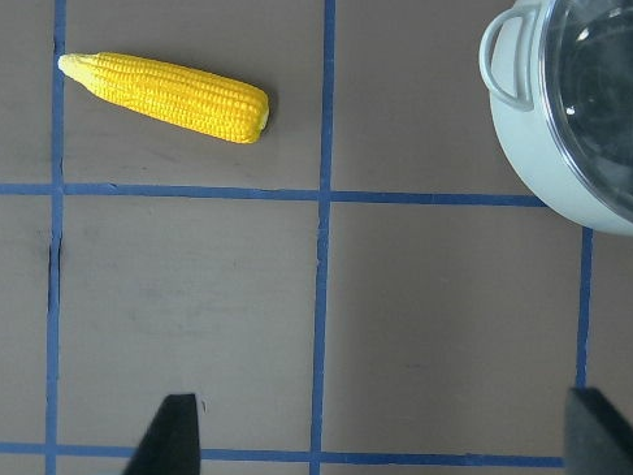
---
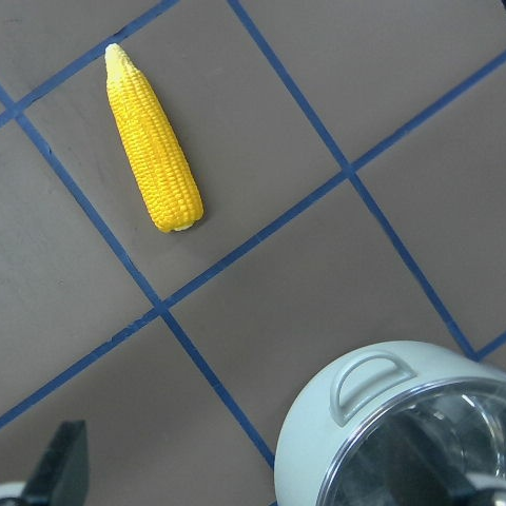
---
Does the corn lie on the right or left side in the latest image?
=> Left
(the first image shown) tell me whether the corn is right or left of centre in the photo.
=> Left
